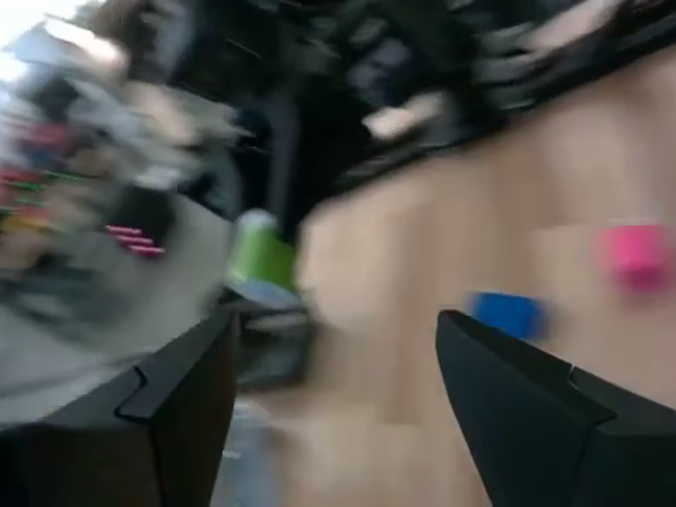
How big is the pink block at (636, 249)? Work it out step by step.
Physical size ≈ 4.9 cm
Edge pixels: (636, 224), (636, 289)
Size in pixels = 289 - 224 = 65 px
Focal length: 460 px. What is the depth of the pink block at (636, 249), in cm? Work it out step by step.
Distance = focal length × physical size / size in pixels = 460 × 4.9 / 65 = 34.7 cm
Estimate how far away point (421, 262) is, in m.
0.512
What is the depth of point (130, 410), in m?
0.062
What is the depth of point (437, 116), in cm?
61.9
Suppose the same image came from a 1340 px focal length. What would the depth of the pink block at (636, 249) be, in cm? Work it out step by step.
Distance = focal length × physical size / size in pixels = 1340 × 4.9 / 65 = 101.0 cm
